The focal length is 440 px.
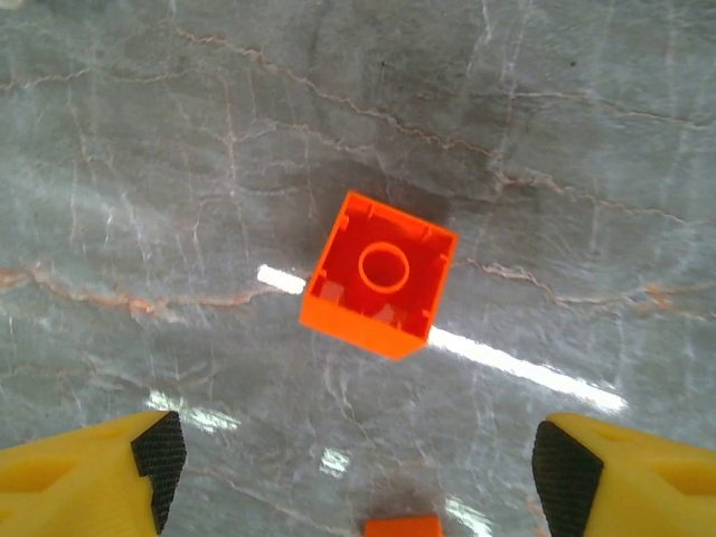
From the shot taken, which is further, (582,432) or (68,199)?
(68,199)

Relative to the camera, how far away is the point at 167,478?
0.086 m

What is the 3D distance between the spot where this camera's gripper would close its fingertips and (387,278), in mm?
41

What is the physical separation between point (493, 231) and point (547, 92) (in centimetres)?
3.8

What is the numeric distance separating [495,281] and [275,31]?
0.298 feet

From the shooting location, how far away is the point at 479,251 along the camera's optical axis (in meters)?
0.127

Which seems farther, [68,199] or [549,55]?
[68,199]

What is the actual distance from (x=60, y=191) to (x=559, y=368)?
0.166 meters

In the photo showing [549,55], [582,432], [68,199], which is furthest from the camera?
[68,199]

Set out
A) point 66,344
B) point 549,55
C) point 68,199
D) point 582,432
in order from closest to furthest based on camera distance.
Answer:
point 582,432 → point 549,55 → point 68,199 → point 66,344

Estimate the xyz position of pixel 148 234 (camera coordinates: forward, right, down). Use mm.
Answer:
(138, -64, -11)

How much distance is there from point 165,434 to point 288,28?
0.325 ft

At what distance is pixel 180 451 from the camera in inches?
3.63

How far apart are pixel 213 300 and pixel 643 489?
12.2cm

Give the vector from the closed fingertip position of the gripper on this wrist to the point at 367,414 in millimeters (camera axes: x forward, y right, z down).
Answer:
(60, 4, 16)

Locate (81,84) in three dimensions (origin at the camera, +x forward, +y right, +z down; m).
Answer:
(0.123, -0.077, -0.052)

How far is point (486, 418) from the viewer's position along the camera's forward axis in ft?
0.487

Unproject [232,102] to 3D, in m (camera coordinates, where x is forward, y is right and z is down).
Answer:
(0.120, -0.033, -0.046)

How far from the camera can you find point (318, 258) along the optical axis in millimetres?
134

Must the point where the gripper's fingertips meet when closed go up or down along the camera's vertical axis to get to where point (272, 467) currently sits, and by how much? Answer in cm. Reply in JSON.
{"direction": "down", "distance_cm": 4.2}

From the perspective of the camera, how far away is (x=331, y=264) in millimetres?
117

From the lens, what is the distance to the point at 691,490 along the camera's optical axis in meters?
0.070

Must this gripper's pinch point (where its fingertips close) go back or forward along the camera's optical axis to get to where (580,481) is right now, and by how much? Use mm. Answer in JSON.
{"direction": "back", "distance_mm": 17}

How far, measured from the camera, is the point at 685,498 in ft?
0.191

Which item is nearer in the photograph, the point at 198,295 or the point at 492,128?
the point at 492,128

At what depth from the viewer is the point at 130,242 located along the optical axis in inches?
5.50

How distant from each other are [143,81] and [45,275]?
0.077m
